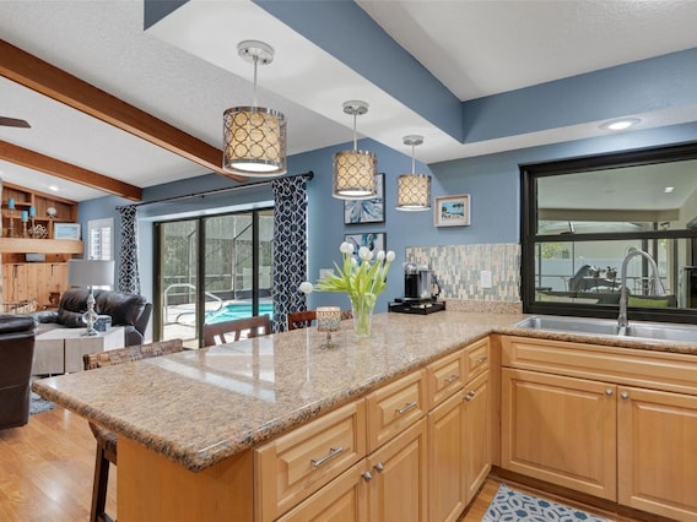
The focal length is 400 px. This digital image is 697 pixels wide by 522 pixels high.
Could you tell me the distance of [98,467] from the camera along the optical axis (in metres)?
1.72

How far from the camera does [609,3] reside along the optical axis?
1.64 meters

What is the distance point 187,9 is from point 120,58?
1.78 meters

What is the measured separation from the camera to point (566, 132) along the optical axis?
239cm

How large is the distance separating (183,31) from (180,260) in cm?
509

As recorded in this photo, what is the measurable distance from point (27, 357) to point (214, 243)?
2780 mm

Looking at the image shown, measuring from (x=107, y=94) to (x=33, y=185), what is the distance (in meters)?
5.13

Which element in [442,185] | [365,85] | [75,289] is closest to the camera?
[365,85]

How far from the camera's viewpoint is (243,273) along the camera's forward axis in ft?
16.9

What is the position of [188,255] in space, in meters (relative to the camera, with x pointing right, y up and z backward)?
(-2.32, 0.08, -5.87)

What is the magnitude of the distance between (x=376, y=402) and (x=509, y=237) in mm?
1966

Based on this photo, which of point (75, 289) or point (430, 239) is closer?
point (430, 239)

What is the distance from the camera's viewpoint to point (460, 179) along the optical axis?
298 centimetres

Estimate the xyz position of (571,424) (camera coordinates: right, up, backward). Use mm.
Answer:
(1155, -849, -2025)

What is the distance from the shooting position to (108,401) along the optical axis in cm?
108

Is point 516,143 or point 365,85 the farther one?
point 516,143

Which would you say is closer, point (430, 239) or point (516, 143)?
point (516, 143)

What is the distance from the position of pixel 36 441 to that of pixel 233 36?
3.13 m

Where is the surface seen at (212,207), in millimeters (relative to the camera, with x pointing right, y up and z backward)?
(-1649, 651, -4911)

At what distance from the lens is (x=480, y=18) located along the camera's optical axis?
178cm

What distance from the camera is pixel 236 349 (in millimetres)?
1703

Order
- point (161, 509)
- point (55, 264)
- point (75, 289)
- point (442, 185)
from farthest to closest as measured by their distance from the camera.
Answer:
1. point (55, 264)
2. point (75, 289)
3. point (442, 185)
4. point (161, 509)

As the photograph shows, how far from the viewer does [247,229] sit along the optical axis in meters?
5.03
